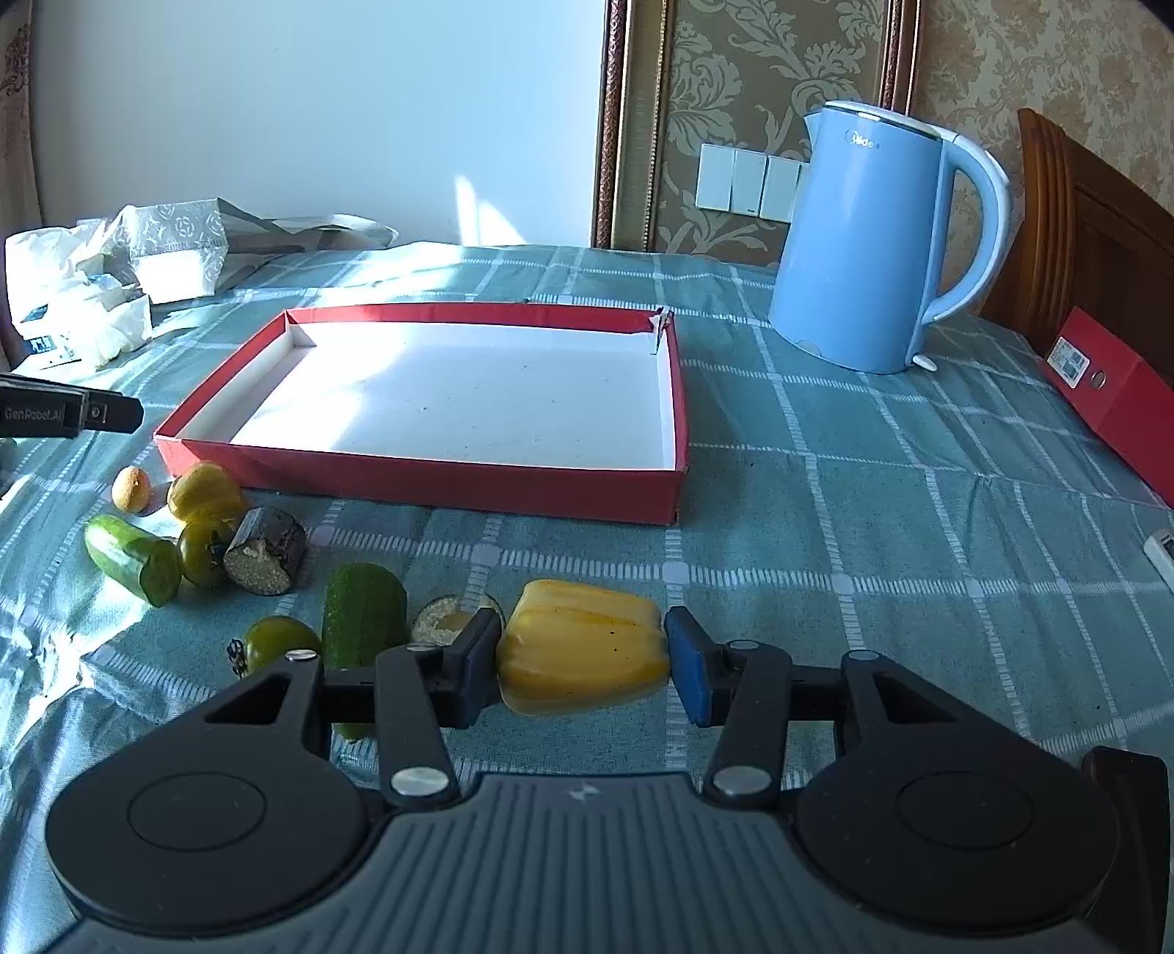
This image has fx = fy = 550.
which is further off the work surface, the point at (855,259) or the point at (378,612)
The one that's higher is the point at (855,259).
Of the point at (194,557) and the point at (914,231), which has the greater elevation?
Of the point at (194,557) and the point at (914,231), the point at (914,231) is higher.
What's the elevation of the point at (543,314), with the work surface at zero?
The point at (543,314) is 2.9 centimeters above the work surface.
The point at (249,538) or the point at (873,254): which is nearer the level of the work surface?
The one that's lower is the point at (249,538).
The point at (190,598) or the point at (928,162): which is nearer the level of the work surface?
Of the point at (190,598) and the point at (928,162), the point at (190,598) is lower.
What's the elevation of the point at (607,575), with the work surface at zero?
Relative to the work surface, the height of the point at (607,575) is 0.0 centimeters.
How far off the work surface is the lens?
The lens's height over the work surface is 19.7 centimeters.
